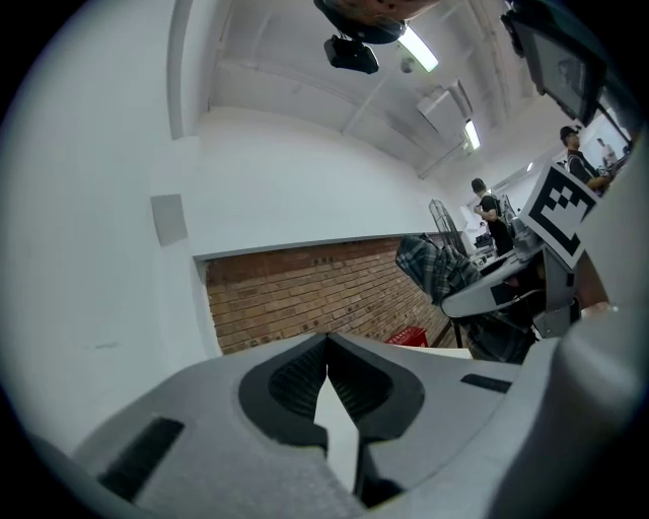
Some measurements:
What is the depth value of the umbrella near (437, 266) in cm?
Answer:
approximately 15.6 cm
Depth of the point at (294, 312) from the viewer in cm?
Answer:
approximately 92.7 cm
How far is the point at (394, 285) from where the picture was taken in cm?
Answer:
approximately 145.6 cm
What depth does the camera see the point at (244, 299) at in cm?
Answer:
approximately 81.9 cm
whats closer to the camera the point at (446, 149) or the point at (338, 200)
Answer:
the point at (338, 200)
